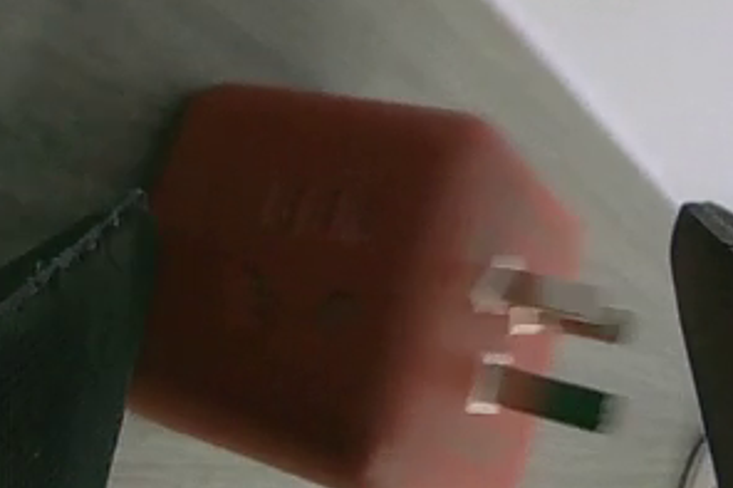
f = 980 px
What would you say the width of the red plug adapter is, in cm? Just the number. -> 6.7
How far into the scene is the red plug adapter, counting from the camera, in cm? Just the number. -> 13.5
